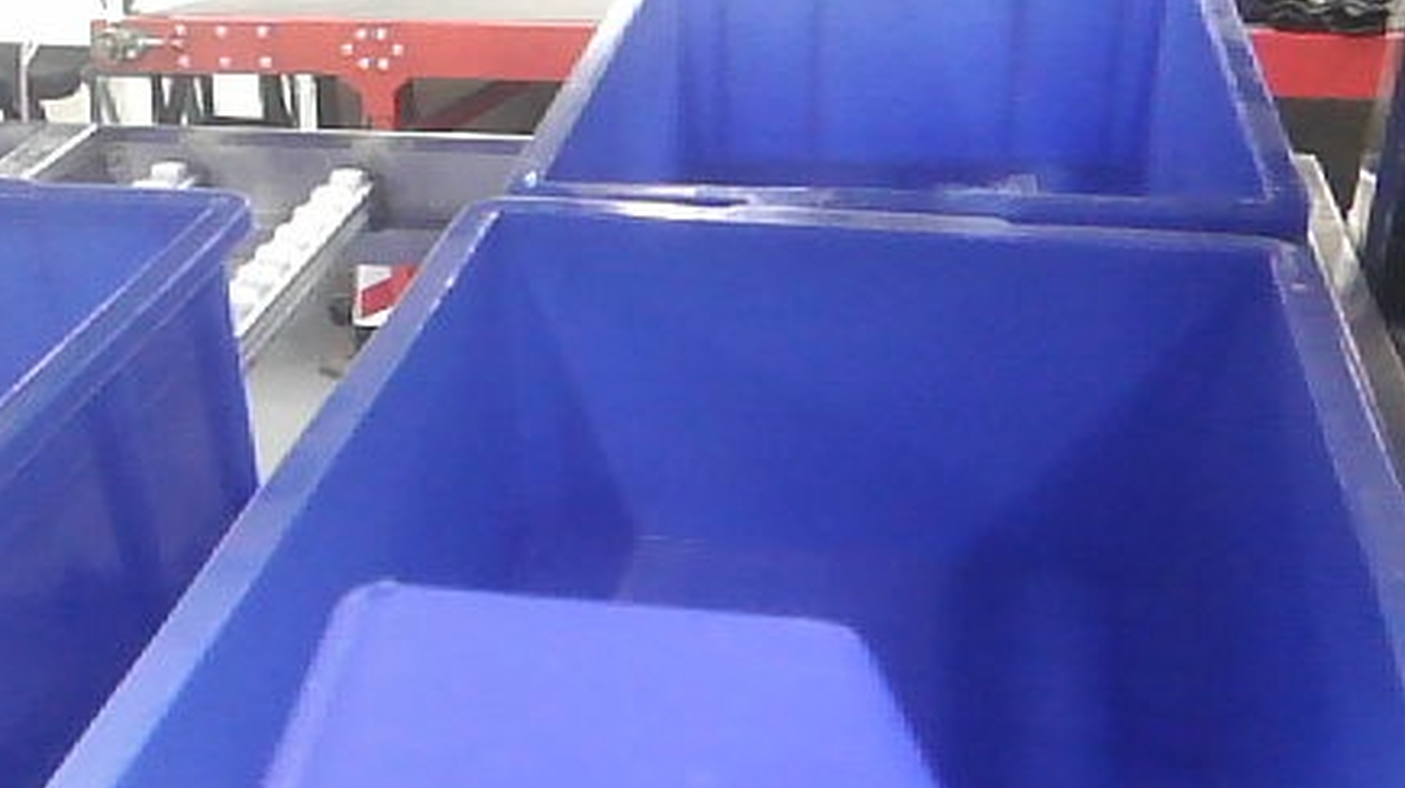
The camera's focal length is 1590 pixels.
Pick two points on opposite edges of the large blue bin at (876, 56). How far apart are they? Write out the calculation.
Actual size ≈ 35.5 cm
Opposite edges: (594, 39), (1261, 80)
Apparent size = √((1261 − 594)² + (80 − 39)²) = 668 px
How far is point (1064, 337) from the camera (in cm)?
68.2
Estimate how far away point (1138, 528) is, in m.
0.71
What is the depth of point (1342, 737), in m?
0.47
